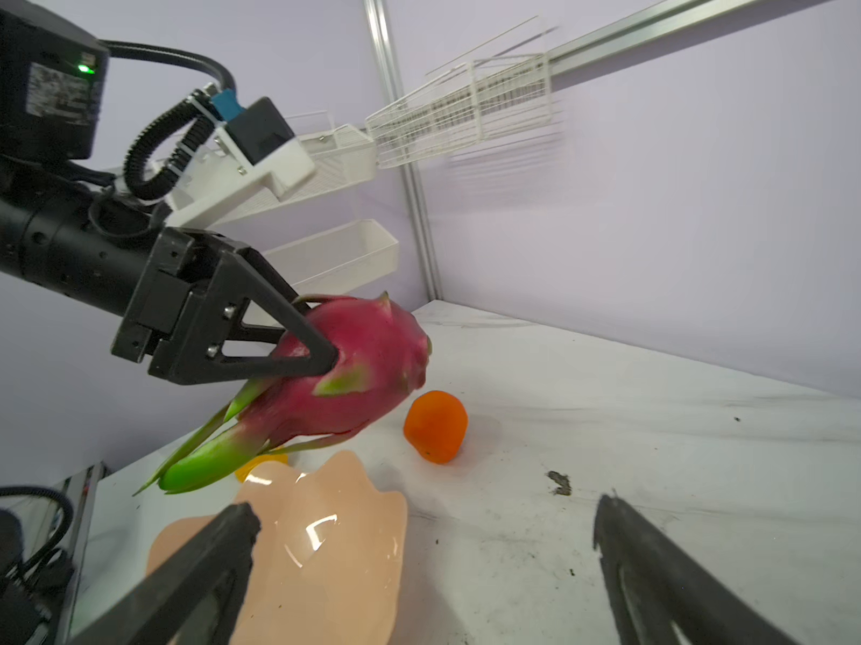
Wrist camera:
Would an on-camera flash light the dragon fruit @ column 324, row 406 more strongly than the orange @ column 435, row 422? Yes.
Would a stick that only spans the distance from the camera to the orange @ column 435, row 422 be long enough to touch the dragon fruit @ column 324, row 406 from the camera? Yes.
